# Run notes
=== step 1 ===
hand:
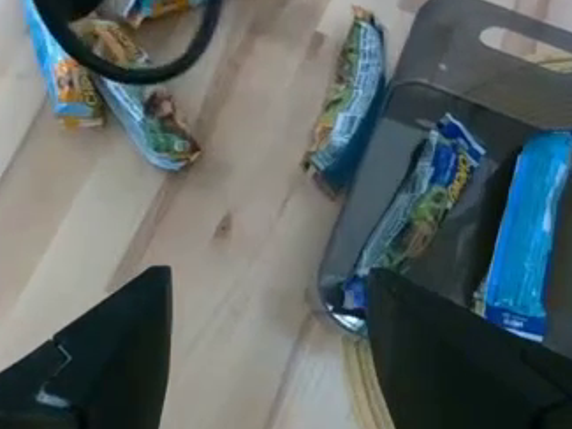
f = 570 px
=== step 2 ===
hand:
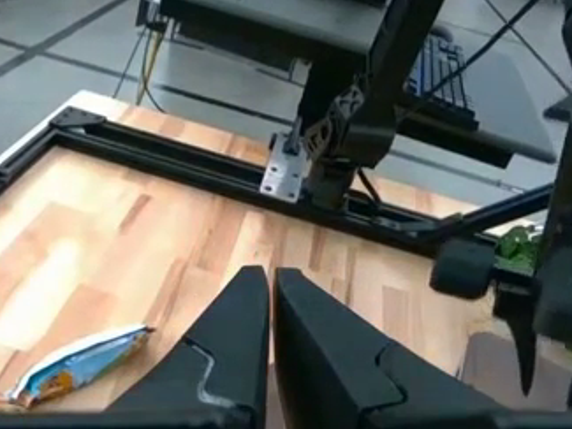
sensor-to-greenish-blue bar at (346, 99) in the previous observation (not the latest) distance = 362 millimetres
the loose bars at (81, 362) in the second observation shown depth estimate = 453 millimetres
